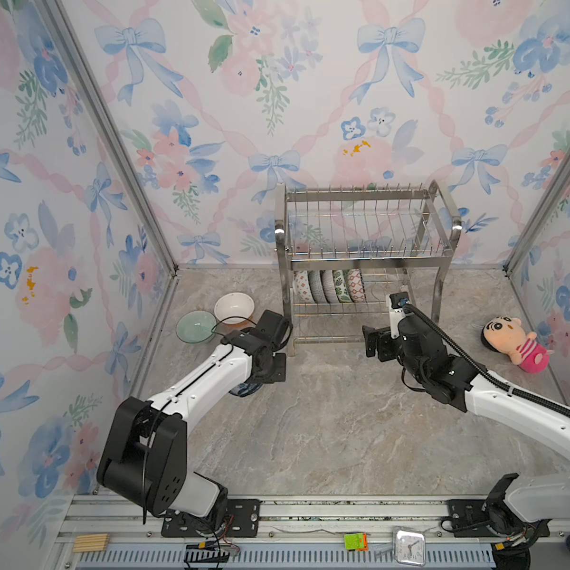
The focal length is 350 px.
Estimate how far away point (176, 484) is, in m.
0.461
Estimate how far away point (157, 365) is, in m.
0.996
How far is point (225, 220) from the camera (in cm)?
112.2
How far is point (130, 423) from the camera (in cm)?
43.9
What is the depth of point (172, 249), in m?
1.218
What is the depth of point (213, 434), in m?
0.871
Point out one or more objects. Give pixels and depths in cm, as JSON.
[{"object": "pale green bowl", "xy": [194, 325], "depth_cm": 102.8}, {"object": "pink purple glass bowl", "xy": [330, 290], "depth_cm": 102.3}, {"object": "blue mesh pattern bowl", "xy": [356, 286], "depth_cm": 102.4}]
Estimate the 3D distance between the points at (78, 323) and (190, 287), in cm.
42.2
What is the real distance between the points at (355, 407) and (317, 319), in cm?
28.3
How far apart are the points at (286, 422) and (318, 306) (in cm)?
35.6
